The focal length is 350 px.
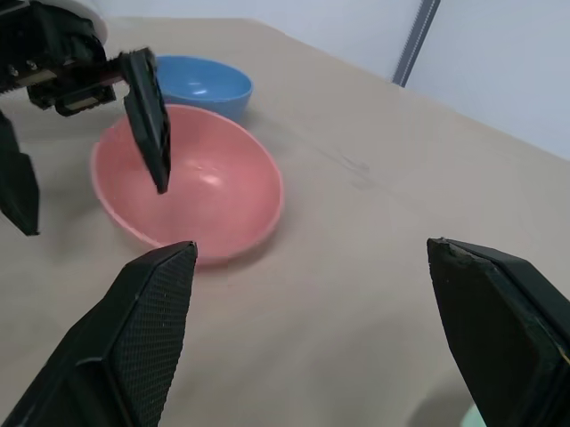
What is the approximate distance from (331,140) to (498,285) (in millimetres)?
418

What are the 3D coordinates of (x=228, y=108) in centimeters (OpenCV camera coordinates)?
(-5.1, -10.3, 34.5)

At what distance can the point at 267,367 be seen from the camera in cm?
21.2

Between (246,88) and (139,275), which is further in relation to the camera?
(246,88)

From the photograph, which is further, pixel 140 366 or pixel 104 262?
pixel 104 262

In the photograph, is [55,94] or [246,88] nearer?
[55,94]

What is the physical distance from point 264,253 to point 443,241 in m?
0.197

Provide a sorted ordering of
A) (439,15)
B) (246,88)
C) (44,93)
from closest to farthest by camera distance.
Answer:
(44,93), (246,88), (439,15)

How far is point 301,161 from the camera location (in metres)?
0.408

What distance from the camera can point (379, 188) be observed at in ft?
1.321

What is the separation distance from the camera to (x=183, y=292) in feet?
0.293

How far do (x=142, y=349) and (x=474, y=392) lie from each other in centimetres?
7.1

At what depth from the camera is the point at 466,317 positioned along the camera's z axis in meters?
0.078

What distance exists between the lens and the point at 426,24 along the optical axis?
91.4 centimetres

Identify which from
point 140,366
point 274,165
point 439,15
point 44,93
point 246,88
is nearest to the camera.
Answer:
point 140,366

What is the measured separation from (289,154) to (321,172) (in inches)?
1.72

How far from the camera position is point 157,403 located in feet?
0.236

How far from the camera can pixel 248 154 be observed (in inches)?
12.13

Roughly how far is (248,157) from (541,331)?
0.882 feet

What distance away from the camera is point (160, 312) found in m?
0.074

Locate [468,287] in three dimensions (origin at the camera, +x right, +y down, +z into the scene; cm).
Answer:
(4.2, 1.7, 7.7)

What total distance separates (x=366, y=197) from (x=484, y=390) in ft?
1.039

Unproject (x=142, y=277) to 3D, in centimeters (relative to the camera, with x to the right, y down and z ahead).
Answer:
(-2.8, 1.3, 7.2)
